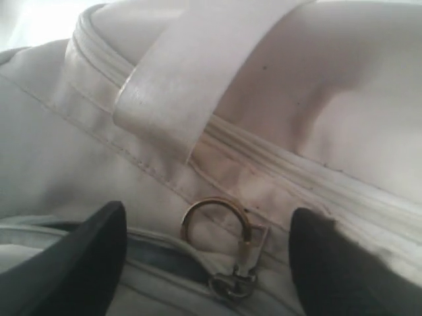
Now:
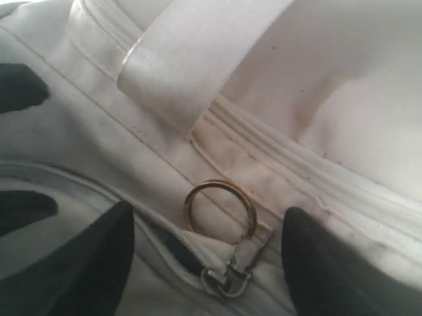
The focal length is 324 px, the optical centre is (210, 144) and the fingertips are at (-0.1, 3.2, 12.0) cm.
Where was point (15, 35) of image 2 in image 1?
[14, 81]
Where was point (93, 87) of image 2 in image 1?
[93, 125]
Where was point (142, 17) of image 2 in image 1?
[133, 52]
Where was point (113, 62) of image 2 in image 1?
[109, 98]
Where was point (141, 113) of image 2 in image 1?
[140, 144]
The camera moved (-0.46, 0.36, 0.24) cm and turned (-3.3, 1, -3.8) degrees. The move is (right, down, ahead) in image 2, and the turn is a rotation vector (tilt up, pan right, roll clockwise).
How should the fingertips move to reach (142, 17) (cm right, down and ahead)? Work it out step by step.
Match in image 1: (133, 52)
Lens distortion: small
Corrected for the turn = (133, 52) rotated by (3.3, -1, 3.8) degrees = (133, 26)
Parallax in x = 133 - 142 = -9 px, too small to triangulate
Depth: about 13.5 cm
Right of the camera = (x - centre x) * depth / focal length = (142 - 210) * 13.5 / 324 = -2.8 cm
Down from the camera = (y - centre y) * depth / focal length = (17 - 144) * 13.5 / 324 = -5.3 cm
From the fingertips = (right, down, depth) - fingertips = (-2.8, -5.3, 13.5) - (-0.1, 3.2, 12.0) = (-2.7, -8.5, 1.5) cm
Between the fingers? no
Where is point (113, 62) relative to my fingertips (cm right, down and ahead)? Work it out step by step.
Match in image 1: (109, 98)
Lens distortion: small, but the shift is too small to rely on once the turn is undone
Depth: about 13.4 cm
Right of the camera = (x - centre x) * depth / focal length = (113 - 210) * 13.4 / 324 = -4.0 cm
Down from the camera = (y - centre y) * depth / focal length = (62 - 144) * 13.4 / 324 = -3.4 cm
From the fingertips = (right, down, depth) - fingertips = (-4.0, -3.4, 13.4) - (-0.1, 3.2, 12.0) = (-3.9, -6.6, 1.4) cm
Between the fingers? no
